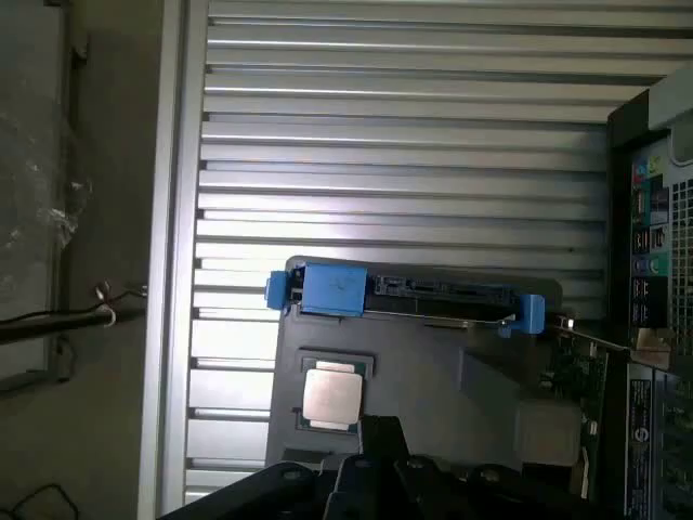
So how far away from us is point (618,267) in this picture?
31.7 centimetres or so.

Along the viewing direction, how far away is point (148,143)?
Around 116.9 centimetres.

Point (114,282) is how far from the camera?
115.5 centimetres from the camera.

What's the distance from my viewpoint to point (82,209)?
It's 111.1 centimetres away.

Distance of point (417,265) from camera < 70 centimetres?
yes

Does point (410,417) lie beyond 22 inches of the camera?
no

